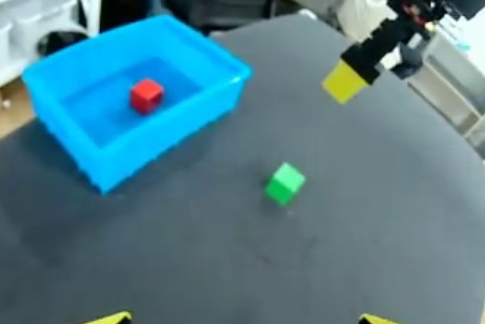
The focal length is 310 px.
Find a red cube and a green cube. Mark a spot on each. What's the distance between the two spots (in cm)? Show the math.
Red cube: at (148, 91), depth ≈ 34.3 cm
Green cube: at (284, 183), depth ≈ 33.9 cm
Offset in the image plane ≈ 19.6 cm
Depth offset = 34.3 - 33.9 = 0.4 cm
Total distance = √(offset in the image plane² + depth offset²) = √(19.6² + 0.4²) = 19.6 cm
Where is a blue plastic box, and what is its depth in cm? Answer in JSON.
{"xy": [79, 87], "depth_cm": 34.0}
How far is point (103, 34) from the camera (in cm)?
31.6
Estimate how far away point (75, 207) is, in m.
0.28
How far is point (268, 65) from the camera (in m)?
0.52
